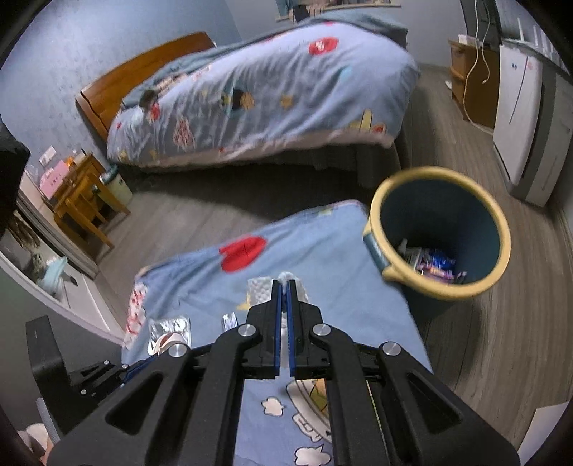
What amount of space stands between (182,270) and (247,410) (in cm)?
28.3

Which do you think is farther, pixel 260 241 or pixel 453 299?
pixel 260 241

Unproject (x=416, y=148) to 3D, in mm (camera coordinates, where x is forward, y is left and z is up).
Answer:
(795, -591, 383)

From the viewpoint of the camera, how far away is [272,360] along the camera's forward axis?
68 millimetres

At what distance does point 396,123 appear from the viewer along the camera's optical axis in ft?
1.027

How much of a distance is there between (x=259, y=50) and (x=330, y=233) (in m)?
0.594

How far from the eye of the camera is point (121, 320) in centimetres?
67.7

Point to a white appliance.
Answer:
(519,107)

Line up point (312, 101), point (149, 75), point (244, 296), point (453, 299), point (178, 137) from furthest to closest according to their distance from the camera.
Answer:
point (149, 75)
point (178, 137)
point (312, 101)
point (244, 296)
point (453, 299)

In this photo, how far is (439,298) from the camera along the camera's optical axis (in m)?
0.222

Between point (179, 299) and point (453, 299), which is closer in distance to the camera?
point (453, 299)

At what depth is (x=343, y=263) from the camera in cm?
32.0

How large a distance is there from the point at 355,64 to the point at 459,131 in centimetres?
95.8

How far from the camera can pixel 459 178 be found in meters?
0.312

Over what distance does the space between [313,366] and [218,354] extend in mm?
33

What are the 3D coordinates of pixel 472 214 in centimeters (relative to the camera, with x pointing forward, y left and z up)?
(31.3, -37.3, 4.0)

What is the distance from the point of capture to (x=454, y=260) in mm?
405

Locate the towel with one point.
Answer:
(261, 290)

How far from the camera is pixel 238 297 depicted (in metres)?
0.340

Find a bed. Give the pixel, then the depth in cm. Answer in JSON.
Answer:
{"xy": [268, 89], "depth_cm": 49.3}
